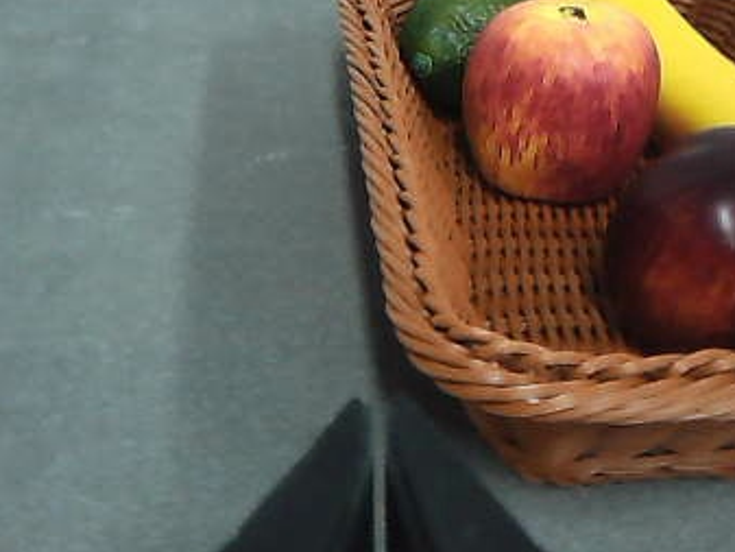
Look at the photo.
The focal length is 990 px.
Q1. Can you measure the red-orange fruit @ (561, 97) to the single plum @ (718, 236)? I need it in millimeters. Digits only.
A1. 82

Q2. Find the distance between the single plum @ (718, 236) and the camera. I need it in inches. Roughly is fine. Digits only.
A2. 10

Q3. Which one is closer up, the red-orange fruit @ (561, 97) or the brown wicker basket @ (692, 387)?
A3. brown wicker basket

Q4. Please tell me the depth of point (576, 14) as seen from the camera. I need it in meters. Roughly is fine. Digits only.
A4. 0.34

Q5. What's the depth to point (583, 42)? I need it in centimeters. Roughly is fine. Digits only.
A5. 32

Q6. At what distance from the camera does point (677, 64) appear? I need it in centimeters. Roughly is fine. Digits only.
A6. 37

